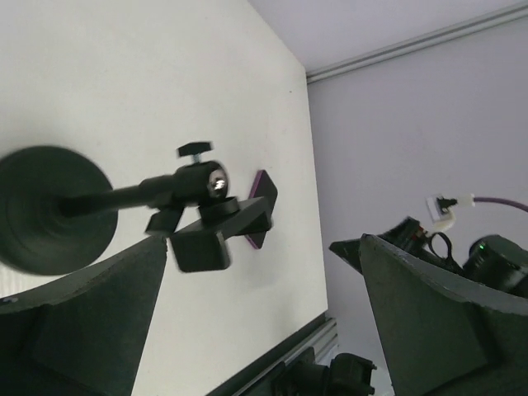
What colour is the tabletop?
White
The spot @ 198,186 on the left side of the tool?
yep
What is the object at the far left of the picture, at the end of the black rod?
A round black base
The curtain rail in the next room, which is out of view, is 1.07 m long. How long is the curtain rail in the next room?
The curtain rail in the next room is 1.07 m long.
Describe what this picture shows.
A tilted view over a pale table with a black clamp-like stand on a round base, a small dark flat object, and dark gripper fingers at the lower edges.
